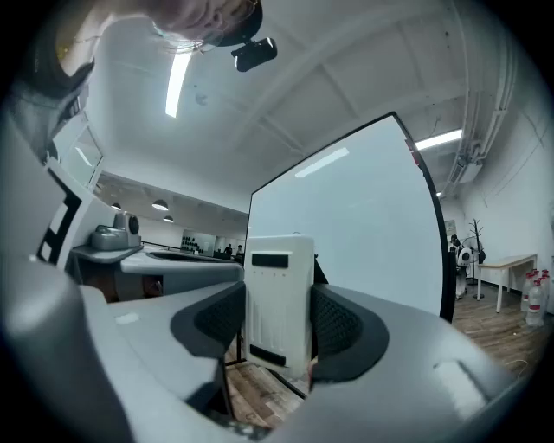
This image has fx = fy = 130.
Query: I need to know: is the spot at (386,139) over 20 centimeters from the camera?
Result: yes
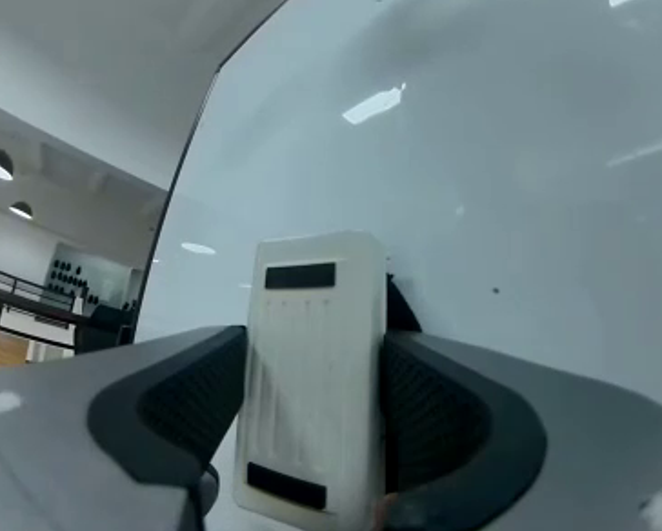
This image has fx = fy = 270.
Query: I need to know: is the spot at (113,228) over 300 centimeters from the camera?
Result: yes
